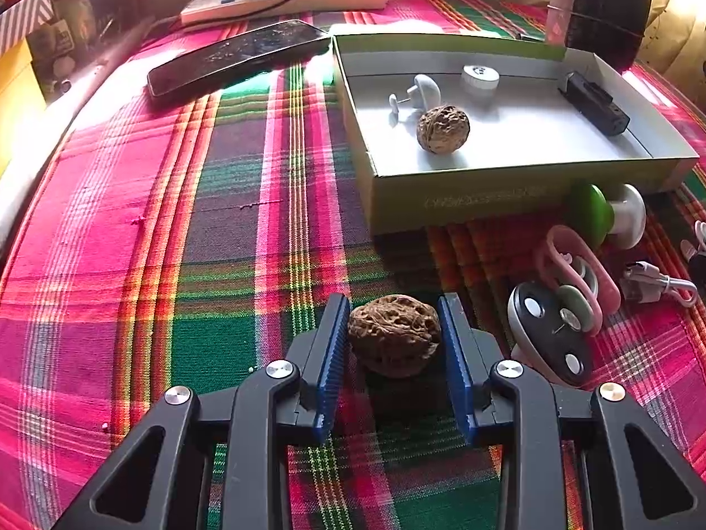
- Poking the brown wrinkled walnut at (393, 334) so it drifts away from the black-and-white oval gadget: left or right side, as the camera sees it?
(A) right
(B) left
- A
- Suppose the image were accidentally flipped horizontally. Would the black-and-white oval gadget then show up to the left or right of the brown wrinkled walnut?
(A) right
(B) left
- B
